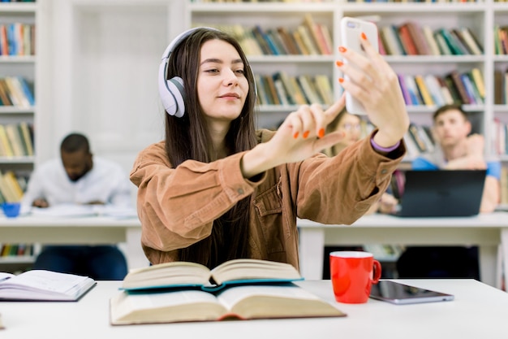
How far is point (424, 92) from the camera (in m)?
4.074
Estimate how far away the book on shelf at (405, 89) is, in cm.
406.2
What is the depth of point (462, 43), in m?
4.055
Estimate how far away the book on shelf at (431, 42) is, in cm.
406.2
